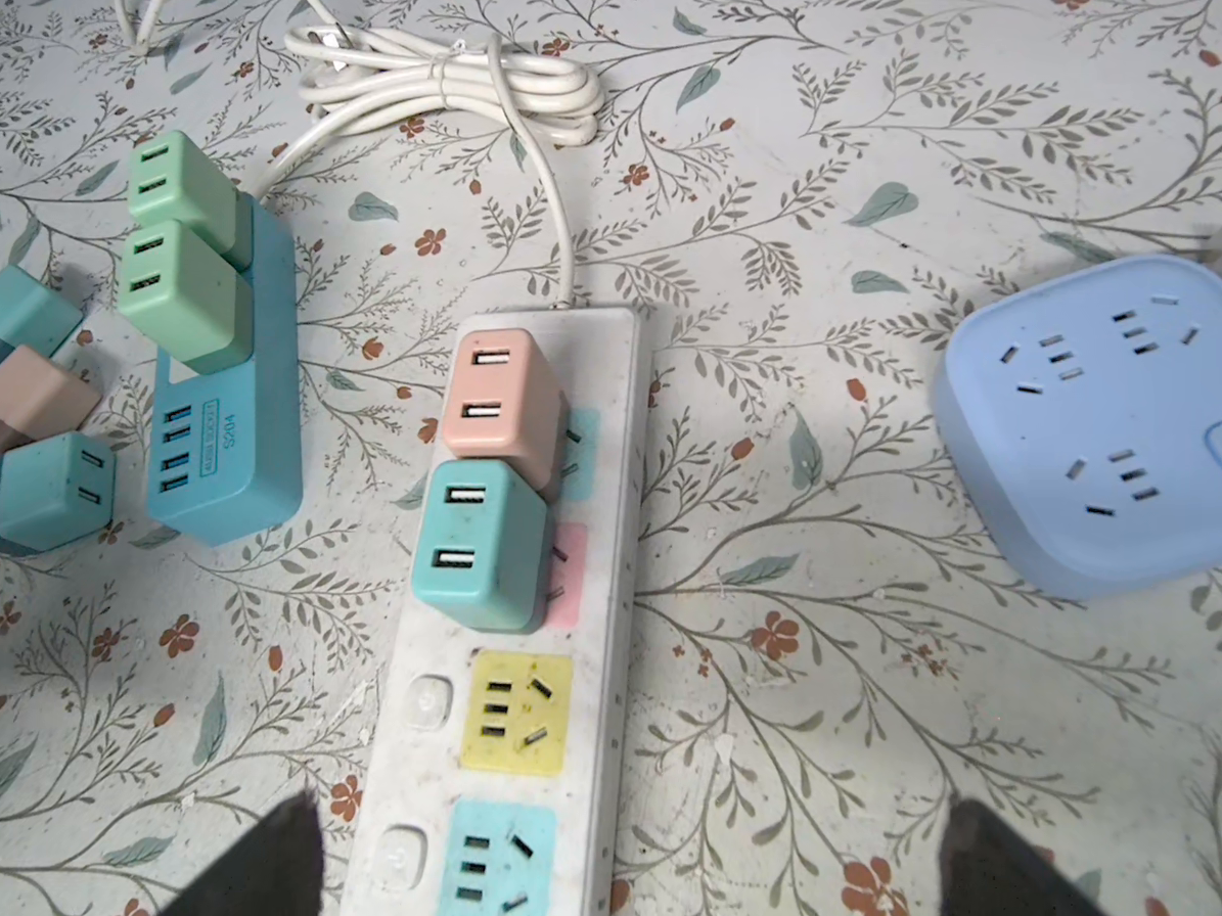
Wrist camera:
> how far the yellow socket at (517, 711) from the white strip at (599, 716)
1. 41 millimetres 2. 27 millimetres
2.
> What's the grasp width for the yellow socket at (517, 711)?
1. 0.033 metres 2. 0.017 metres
1.
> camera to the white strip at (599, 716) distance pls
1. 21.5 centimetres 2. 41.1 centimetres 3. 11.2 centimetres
1.
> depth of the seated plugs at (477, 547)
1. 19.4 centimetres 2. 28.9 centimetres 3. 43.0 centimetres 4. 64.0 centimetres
1.
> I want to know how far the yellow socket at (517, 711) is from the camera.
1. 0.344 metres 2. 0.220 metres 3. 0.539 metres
2.
